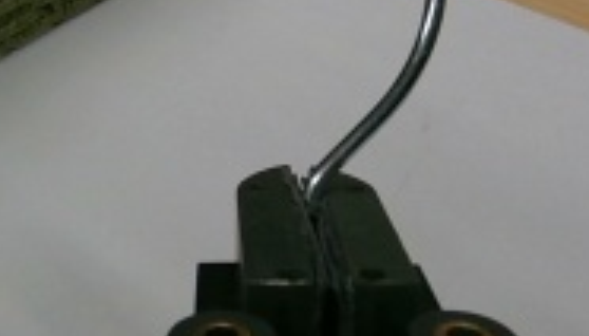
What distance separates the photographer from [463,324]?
0.077 meters

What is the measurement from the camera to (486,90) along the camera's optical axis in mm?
292

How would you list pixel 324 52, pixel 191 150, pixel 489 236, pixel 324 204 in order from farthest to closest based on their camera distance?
1. pixel 324 52
2. pixel 191 150
3. pixel 489 236
4. pixel 324 204

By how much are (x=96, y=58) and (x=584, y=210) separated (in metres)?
0.212

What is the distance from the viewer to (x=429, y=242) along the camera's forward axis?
0.238m

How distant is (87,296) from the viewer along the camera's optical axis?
0.224m

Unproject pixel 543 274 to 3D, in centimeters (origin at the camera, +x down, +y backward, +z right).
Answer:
(3.5, -23.0, 8.0)

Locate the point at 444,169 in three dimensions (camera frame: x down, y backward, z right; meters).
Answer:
(0.001, -0.262, 0.055)

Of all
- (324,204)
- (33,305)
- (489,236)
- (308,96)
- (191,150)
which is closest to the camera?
(324,204)

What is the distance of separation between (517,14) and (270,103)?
0.127m

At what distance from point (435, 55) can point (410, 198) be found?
8.5 cm

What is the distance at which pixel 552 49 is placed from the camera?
310 millimetres

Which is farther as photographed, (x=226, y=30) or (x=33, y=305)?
(x=226, y=30)

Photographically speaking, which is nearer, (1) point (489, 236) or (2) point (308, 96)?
(1) point (489, 236)

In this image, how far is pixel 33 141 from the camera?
0.900ft

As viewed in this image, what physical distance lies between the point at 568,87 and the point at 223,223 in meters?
0.155

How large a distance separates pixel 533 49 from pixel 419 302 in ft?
0.832

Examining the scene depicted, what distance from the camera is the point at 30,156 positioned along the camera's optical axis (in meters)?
0.268

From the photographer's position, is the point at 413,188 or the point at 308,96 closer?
the point at 413,188

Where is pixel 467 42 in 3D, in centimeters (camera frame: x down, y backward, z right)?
(-5.6, -31.5, 7.6)

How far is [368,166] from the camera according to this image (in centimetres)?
26.3

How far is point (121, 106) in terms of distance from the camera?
0.288m

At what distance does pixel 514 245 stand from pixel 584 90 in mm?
90
